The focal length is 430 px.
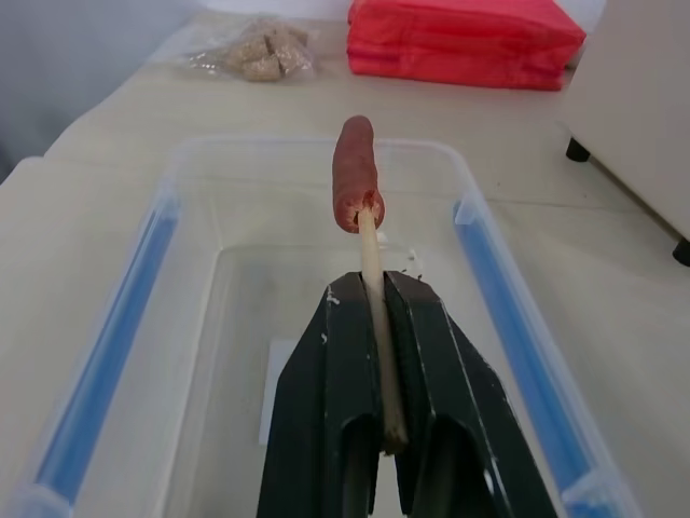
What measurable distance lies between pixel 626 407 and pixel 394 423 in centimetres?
17.2

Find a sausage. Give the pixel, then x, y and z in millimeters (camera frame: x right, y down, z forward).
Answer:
[356,173], at (5, -27, 129)

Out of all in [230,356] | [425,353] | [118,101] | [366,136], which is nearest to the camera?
[425,353]

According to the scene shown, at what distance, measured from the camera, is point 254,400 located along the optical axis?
185mm

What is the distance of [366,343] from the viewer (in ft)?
0.22

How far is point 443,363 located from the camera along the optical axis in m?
0.06

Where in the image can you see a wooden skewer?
(377, 325)

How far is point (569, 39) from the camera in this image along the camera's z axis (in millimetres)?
409

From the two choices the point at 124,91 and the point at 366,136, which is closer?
the point at 366,136

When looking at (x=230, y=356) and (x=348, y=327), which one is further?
(x=230, y=356)

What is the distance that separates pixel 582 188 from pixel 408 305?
30.0cm

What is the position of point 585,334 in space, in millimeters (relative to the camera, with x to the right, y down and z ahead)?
(125, 37, 212)

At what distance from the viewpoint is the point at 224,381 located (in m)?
0.19

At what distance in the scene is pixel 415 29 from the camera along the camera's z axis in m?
0.41

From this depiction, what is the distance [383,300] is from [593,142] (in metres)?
0.32

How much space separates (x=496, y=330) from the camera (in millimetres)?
206

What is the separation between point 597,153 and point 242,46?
34.8 centimetres

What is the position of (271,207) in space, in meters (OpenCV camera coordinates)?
(-0.039, -0.030, 0.240)

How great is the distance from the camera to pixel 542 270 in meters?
0.24
